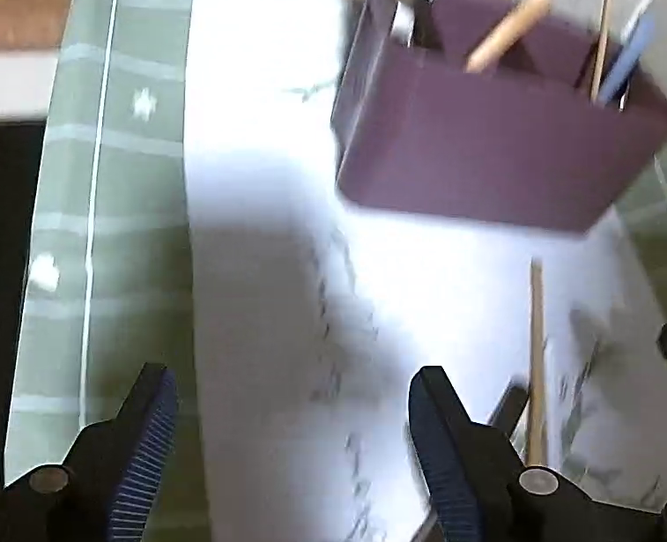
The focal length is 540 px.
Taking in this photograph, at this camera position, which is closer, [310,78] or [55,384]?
[55,384]

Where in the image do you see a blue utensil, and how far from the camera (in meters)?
(628,60), 0.290 meters

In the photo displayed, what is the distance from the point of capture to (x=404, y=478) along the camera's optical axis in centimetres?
22.4

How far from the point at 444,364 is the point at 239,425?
0.103m

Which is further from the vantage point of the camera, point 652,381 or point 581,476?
point 652,381

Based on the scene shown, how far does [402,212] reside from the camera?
29.9 cm

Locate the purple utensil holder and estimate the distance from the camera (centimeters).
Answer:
(483,139), 25.4 centimeters

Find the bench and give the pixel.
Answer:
(113, 201)

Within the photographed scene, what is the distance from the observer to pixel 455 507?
0.085 metres

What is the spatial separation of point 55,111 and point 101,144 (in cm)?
3.2

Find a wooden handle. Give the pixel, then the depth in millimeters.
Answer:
(509, 29), 269 millimeters

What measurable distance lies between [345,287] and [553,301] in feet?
0.417

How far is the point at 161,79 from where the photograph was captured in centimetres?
28.3

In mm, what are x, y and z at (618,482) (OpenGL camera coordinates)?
(153, -114, -245)

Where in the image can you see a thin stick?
(607, 7)

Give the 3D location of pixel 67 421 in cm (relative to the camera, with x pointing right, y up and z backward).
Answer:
(-10.2, -6.1, -18.8)

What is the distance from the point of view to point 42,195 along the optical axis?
236mm

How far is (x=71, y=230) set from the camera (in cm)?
23.7

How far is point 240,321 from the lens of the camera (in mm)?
241

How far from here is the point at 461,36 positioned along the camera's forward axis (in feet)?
0.921

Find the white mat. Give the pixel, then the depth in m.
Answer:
(280, 201), 0.283 m

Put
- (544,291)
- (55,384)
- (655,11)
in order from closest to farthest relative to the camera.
1. (55,384)
2. (544,291)
3. (655,11)

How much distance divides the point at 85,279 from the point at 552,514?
0.217 metres
